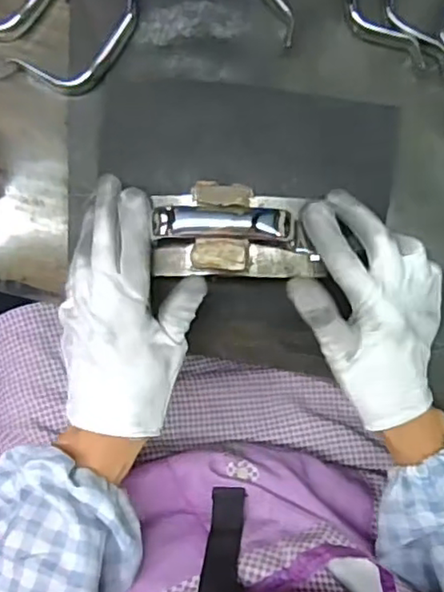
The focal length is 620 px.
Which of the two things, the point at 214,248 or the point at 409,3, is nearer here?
the point at 214,248

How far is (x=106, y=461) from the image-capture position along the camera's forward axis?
15.63 inches

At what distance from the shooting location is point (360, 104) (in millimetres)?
448

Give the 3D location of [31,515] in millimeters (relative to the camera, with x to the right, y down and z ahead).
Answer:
(-117, 137, 370)

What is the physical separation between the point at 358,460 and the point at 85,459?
0.244 metres

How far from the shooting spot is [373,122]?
0.451 m

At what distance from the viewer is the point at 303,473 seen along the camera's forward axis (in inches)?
18.22

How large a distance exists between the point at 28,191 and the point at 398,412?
1.003 ft

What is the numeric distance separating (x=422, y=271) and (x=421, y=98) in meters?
0.126

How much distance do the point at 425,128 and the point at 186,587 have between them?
0.357m

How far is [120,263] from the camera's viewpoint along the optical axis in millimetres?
398

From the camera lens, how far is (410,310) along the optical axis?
0.402 metres

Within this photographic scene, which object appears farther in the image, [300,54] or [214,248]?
[300,54]

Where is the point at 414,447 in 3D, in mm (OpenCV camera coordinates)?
(130, 103, 401)

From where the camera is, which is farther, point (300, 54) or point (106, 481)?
point (300, 54)

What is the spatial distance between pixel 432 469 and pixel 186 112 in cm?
29.2

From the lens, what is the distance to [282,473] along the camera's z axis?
0.451 meters

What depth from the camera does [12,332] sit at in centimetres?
58.5

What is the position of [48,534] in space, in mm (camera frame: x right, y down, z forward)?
(-107, 149, 367)

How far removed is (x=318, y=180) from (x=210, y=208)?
0.375 ft

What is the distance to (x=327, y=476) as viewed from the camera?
0.468 metres
